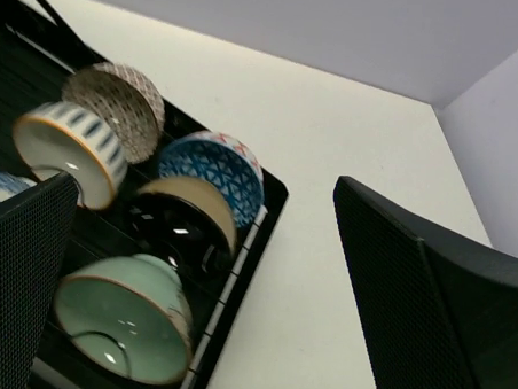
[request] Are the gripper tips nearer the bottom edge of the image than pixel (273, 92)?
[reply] yes
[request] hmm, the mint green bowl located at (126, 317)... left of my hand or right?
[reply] left
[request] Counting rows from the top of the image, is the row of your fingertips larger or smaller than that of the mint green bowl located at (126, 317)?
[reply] smaller
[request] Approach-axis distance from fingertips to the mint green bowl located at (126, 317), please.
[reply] around 1.5in
